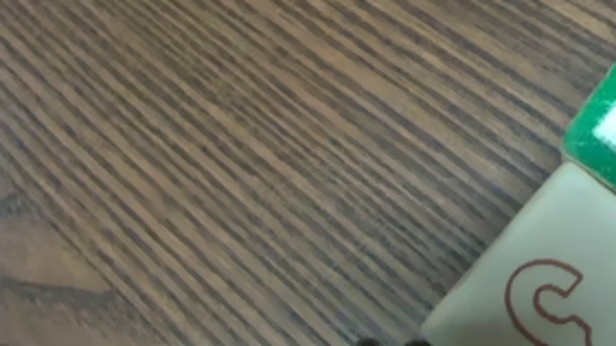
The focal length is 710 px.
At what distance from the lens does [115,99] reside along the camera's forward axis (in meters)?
0.156

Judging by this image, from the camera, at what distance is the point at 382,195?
0.129 metres

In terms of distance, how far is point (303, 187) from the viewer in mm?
136

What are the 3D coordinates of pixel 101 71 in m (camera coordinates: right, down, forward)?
(-0.044, -0.022, 0.159)

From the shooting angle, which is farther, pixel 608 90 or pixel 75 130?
pixel 75 130

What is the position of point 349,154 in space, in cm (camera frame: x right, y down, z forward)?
(0.8, -0.4, 13.3)

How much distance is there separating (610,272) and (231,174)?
0.255ft

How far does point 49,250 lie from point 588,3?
4.62 inches

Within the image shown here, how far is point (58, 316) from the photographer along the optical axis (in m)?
0.150

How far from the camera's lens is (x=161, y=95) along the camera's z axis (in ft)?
0.498

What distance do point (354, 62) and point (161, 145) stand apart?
43 millimetres

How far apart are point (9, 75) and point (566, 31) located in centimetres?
12.2

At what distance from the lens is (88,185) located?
15.4 centimetres

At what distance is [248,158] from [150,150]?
0.022 m

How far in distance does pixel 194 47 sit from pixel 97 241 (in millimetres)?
44

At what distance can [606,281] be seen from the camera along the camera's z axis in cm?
8.5

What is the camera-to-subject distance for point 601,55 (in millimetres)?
120

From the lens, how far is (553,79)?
122mm

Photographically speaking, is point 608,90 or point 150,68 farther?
point 150,68

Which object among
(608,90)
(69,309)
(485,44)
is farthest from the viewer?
(69,309)

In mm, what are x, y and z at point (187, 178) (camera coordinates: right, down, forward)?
(-23, 1, 145)

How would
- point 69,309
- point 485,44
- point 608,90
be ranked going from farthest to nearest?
point 69,309 > point 485,44 > point 608,90

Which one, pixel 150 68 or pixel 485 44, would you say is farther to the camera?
pixel 150 68
